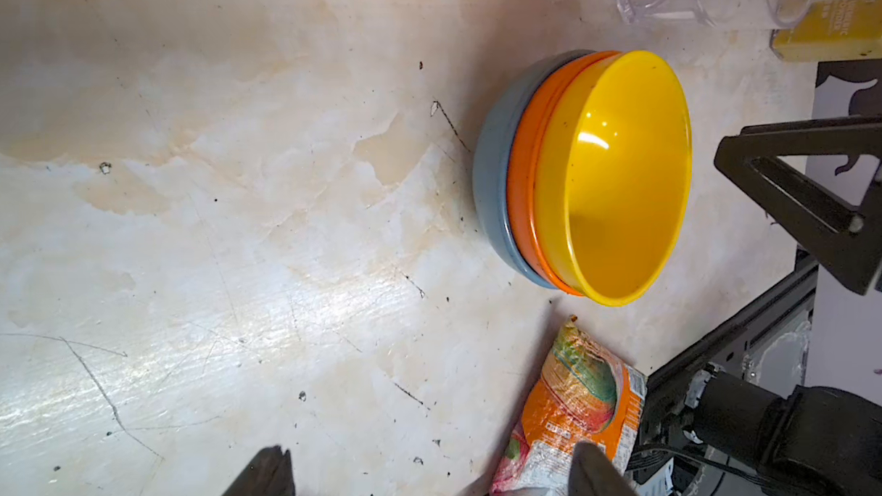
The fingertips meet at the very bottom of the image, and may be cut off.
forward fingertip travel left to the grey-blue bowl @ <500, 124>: 15.6 centimetres.
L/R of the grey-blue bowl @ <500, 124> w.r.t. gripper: Right.
